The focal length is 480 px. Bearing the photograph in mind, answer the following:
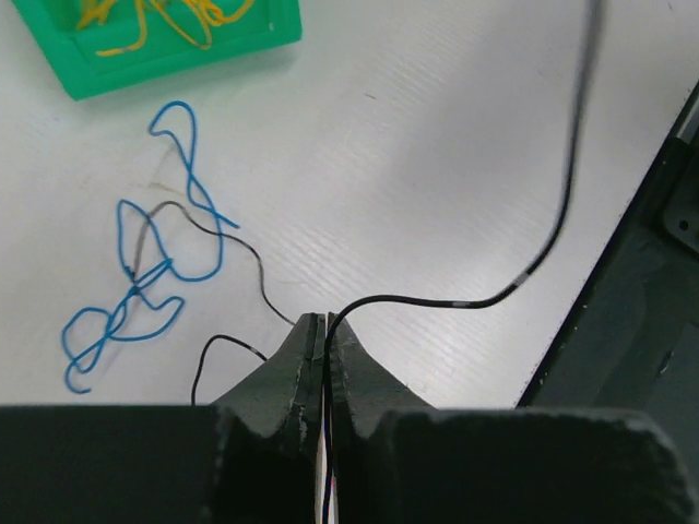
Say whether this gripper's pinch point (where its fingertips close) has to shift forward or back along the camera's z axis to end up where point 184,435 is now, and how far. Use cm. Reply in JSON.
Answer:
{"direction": "back", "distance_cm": 11.7}

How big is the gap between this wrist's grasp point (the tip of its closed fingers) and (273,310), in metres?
0.113

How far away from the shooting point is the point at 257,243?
0.258 m

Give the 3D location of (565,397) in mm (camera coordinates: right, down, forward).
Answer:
(125, 79, 279)

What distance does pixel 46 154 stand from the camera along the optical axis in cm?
24.3

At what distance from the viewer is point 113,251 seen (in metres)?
0.245

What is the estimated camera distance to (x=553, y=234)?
0.287 meters

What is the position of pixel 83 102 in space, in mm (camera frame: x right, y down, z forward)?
(-143, -86, 249)

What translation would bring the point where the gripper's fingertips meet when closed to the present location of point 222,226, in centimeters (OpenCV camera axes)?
(-6.2, -3.9, 10.7)

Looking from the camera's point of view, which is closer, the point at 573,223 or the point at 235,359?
the point at 235,359

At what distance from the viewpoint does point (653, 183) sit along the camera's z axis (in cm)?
30.1

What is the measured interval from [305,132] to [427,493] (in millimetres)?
255

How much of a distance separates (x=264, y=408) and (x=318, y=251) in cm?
19.1

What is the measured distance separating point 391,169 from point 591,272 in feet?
0.453

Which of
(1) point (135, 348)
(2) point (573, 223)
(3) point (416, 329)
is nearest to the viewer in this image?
(1) point (135, 348)

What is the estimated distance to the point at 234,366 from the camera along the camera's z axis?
250 mm

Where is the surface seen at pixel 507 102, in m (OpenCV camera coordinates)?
(0.095, -0.096, 0.289)

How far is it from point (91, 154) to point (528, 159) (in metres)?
0.248

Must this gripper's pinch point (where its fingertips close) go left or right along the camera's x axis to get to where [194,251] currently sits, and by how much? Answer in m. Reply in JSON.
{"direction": "left", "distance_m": 0.076}

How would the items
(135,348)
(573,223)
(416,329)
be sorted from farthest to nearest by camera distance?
(573,223) > (416,329) > (135,348)

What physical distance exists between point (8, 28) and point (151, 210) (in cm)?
12.4

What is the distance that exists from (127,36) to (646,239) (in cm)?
31.0

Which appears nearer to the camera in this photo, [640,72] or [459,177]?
[459,177]

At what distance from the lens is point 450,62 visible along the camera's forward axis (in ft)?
0.936

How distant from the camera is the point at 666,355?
0.956 ft

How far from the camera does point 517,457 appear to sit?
0.031 metres

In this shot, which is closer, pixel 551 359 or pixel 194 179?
pixel 194 179
